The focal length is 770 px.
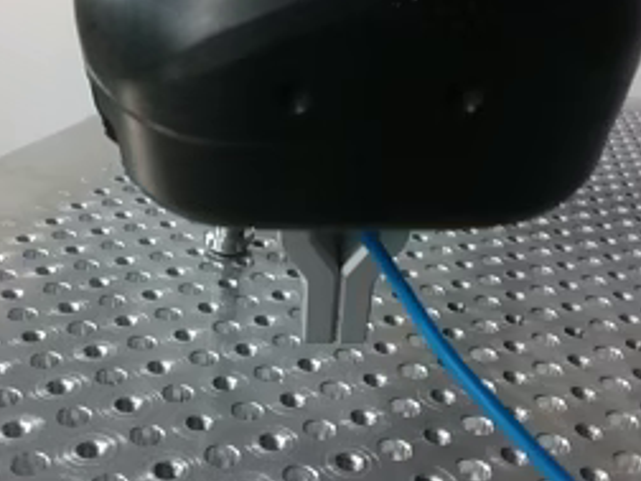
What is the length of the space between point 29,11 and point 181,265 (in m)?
1.180

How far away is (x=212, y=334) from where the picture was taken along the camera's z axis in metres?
0.240

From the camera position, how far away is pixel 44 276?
0.261m

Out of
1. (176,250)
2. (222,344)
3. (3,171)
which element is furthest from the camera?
(3,171)

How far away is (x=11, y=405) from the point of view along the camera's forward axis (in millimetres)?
193

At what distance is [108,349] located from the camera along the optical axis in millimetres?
224

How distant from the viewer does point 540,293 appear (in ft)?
0.981

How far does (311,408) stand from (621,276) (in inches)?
6.82

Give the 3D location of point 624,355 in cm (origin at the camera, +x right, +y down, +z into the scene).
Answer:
(10.0, 3.8, 26.1)

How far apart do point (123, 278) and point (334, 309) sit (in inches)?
5.13

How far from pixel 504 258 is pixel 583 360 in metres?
0.078

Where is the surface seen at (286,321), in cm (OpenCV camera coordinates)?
(-1.1, 2.7, 25.3)

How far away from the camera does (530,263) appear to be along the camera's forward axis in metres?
0.324

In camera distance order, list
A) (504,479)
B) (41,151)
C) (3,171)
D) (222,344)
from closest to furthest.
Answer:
(504,479) < (222,344) < (3,171) < (41,151)

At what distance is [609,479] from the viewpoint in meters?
0.199

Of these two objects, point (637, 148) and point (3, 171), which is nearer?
point (3, 171)

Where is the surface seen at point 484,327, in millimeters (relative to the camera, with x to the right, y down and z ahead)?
(57, 30, 271)

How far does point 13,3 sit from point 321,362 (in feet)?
4.153

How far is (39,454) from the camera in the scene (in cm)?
17.8

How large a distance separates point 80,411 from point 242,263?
10.9cm

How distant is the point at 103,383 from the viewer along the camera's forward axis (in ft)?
0.701

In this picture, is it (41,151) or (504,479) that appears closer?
(504,479)

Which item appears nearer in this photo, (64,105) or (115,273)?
(115,273)
